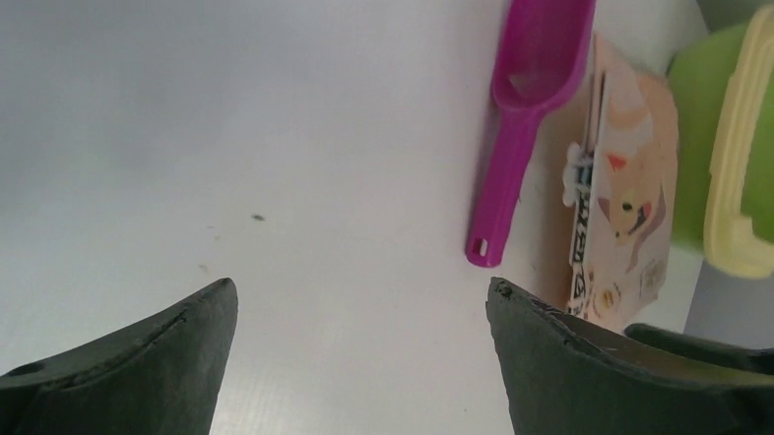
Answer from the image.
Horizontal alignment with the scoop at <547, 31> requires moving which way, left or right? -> right
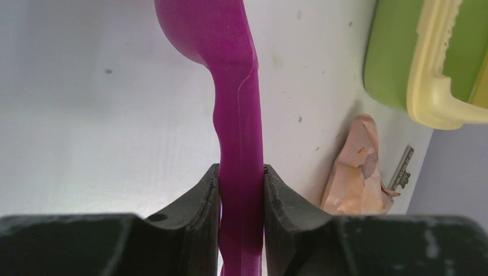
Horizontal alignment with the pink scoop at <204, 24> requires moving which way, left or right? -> left
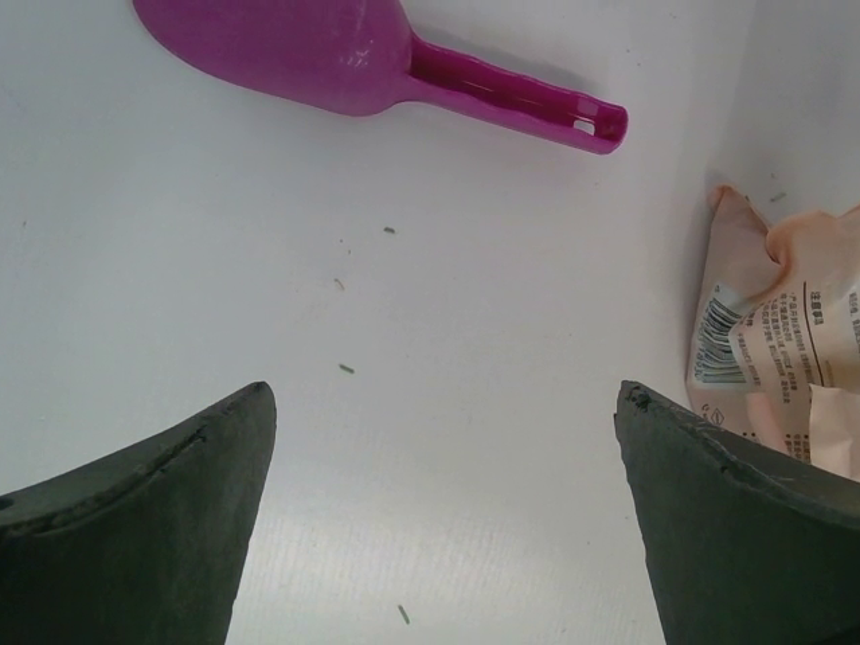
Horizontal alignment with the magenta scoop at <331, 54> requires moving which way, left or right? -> left
